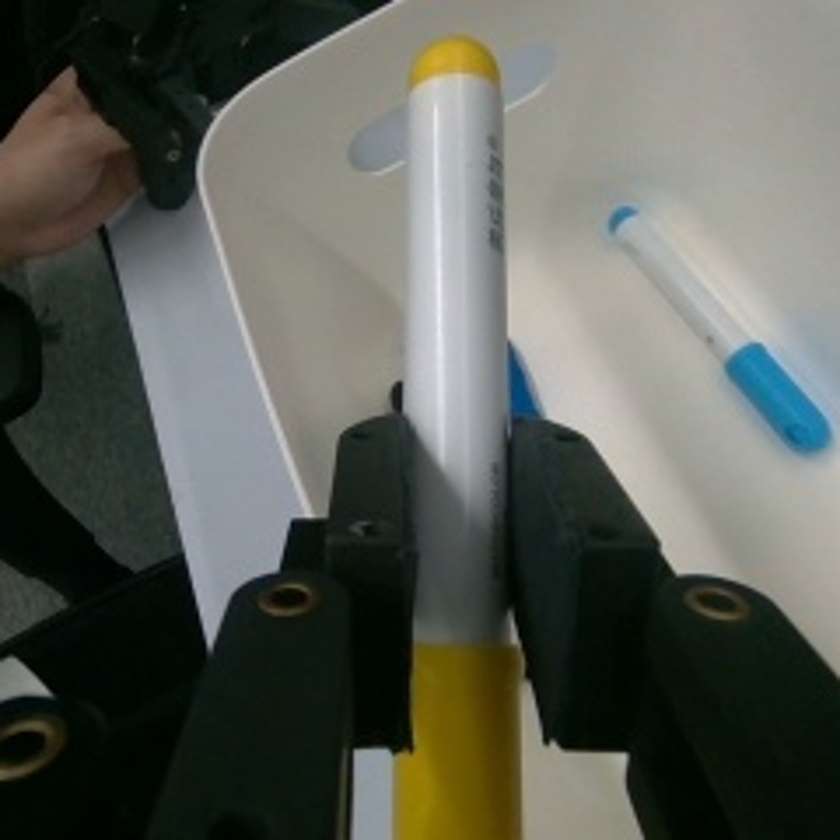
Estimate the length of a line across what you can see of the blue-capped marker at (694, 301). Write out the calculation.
Real size ≈ 13.1 cm
Edge pixels: (618, 212), (819, 446)
Apparent size = √((819 - 618)² + (446 - 212)²) = 308 px
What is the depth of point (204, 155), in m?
0.24
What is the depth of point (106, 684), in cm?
43.6
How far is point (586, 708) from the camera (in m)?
0.07
